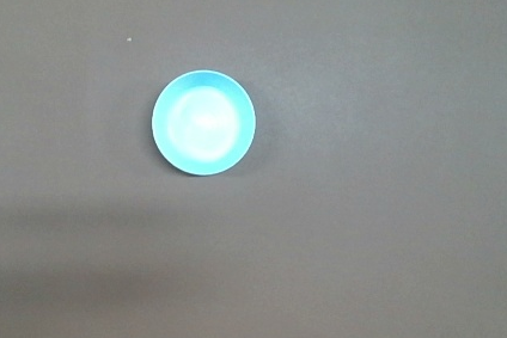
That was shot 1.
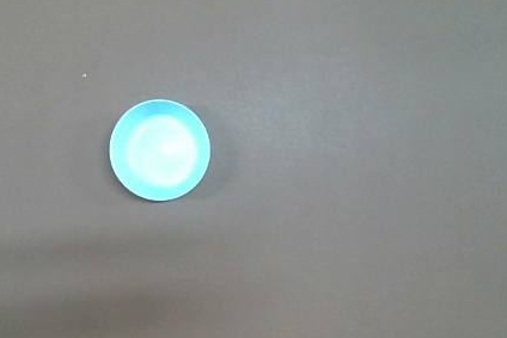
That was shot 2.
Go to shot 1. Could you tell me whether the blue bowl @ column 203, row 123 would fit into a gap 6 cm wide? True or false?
False
